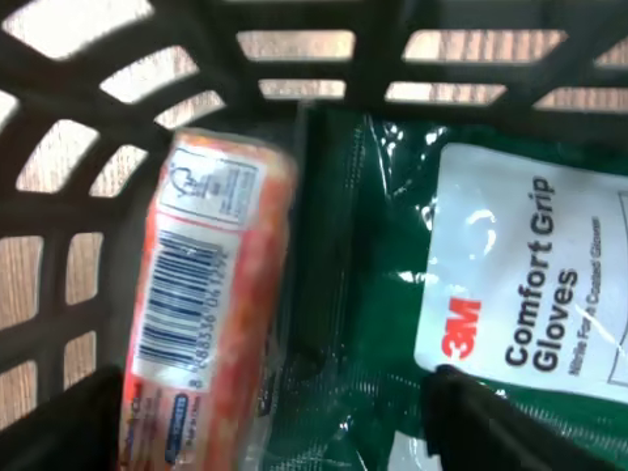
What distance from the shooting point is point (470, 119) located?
14.5cm

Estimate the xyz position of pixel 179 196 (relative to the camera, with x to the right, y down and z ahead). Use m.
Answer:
(-0.023, -0.007, 0.072)

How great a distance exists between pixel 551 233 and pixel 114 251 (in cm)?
15.6

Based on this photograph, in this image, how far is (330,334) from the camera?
150 mm

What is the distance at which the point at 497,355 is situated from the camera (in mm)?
143

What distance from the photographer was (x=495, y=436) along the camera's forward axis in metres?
0.070

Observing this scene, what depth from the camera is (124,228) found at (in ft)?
0.524

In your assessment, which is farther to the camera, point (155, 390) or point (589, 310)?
point (589, 310)

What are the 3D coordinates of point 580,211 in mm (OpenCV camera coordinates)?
(86, -8, 145)

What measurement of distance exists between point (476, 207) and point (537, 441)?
9.3cm

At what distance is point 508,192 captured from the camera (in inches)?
5.75

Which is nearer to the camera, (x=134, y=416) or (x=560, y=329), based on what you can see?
(x=134, y=416)

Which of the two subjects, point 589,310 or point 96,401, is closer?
point 96,401

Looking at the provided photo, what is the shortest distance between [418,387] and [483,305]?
35 mm

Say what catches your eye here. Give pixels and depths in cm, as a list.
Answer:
- orange barcoded pack [204, 288]: 7.3 cm
- glove packet [542, 263]: 14.2 cm

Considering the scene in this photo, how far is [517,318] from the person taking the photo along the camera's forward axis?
0.142 m

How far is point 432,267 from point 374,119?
54mm

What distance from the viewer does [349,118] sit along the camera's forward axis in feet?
0.479
